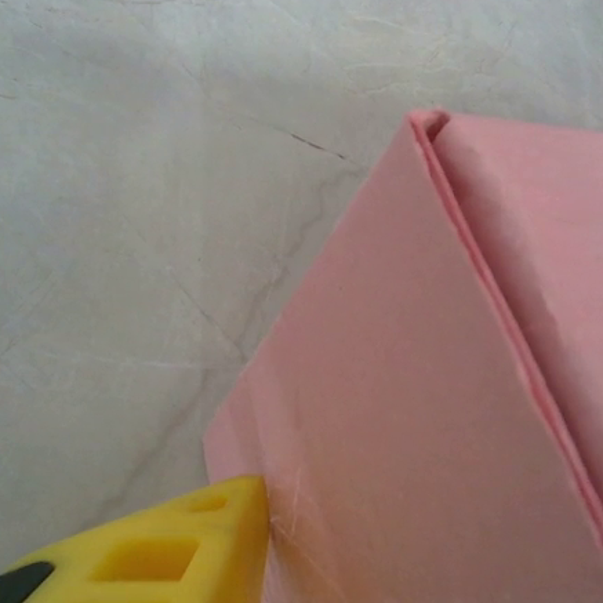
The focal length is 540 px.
Q1. Is the pink sheet seen at (436,505) on the left or right of the gripper as seen in the photo?
A1. right

Q2. Find the distance between the pink sheet seen at (436,505) and the camera. No need to be exact.
A2. roughly 60 millimeters

Q3. My camera shows the pink sheet seen at (436,505); should I move up or down in this frame to point straight at it?
A3. up

